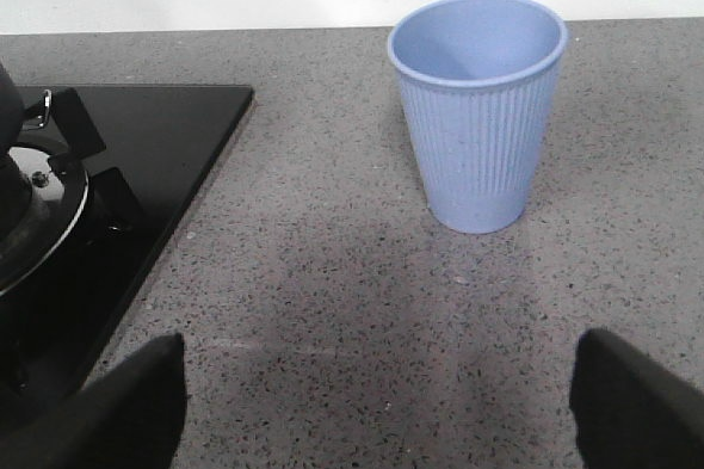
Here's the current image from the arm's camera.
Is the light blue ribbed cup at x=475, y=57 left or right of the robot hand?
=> right
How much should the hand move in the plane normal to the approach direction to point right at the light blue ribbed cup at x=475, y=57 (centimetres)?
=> right by 5.1 cm, then up by 4.0 cm
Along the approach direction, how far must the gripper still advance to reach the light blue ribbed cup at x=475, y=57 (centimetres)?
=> 22.5 cm
